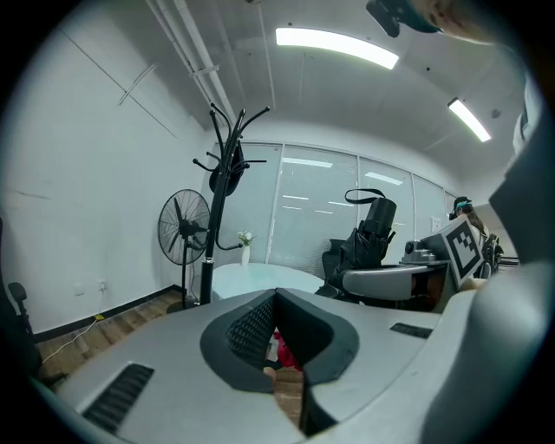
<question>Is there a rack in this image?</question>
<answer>yep</answer>
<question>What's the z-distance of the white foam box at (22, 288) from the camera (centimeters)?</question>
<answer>no white foam box visible</answer>
